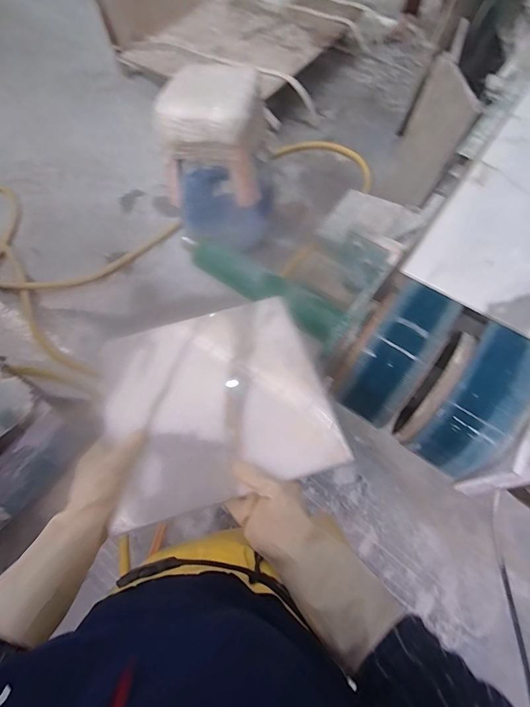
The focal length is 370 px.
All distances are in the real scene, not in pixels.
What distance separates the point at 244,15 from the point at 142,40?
0.599 meters

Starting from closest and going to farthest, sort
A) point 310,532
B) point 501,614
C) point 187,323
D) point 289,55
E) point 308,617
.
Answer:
1. point 308,617
2. point 310,532
3. point 187,323
4. point 501,614
5. point 289,55

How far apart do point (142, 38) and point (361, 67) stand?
49.16 inches

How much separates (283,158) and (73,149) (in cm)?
122.7

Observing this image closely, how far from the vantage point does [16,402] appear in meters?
1.042

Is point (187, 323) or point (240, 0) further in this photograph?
point (240, 0)

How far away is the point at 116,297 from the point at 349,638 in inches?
61.63

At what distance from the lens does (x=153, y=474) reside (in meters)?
0.465

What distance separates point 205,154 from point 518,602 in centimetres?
173.6

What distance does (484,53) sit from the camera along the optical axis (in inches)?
55.18

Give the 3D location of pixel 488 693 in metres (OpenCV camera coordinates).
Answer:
(0.171, 0.261, 0.284)

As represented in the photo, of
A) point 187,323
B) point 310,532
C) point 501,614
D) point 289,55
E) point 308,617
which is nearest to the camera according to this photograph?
point 308,617

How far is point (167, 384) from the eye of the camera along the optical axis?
547 millimetres

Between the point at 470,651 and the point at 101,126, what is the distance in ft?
9.365

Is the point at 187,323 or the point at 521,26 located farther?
the point at 521,26

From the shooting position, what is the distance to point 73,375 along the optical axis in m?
1.579

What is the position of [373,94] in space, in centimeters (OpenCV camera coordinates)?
(61.6, -146.6, 209.9)

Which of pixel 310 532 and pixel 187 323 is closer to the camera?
pixel 310 532

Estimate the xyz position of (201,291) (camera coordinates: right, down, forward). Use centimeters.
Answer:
(-29.1, -28.5, 171.1)

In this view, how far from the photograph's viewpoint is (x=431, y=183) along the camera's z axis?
1237 mm

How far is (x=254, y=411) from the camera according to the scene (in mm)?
507

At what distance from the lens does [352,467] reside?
129.5 centimetres

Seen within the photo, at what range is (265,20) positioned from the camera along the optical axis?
2.084m
